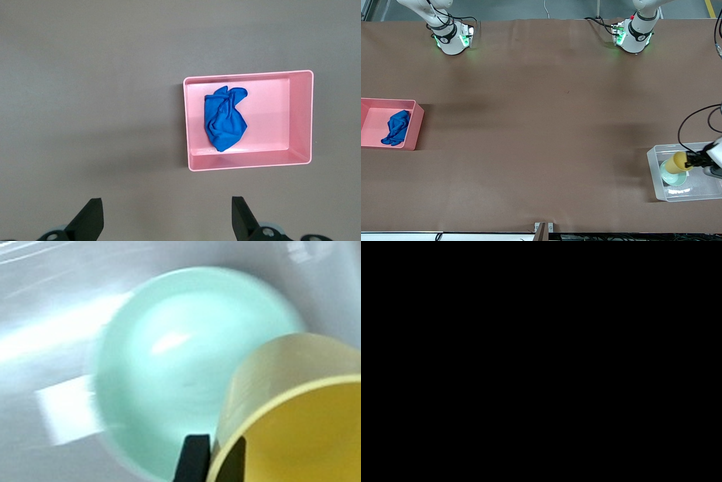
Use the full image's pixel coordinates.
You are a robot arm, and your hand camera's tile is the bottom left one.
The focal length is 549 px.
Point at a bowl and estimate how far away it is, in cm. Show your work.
Position in the image: (179, 363)
Opposite edges: (107, 438), (249, 275)
Size in pixels = √((249 − 107)² + (438 − 275)²) = 216 px
Actual size ≈ 12.5 cm
Depth = focal length × actual size / size in pixels = 549 × 12.5 / 216 = 31.8 cm
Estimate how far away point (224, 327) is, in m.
0.34
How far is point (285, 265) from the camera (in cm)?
34.4
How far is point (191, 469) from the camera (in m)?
0.14
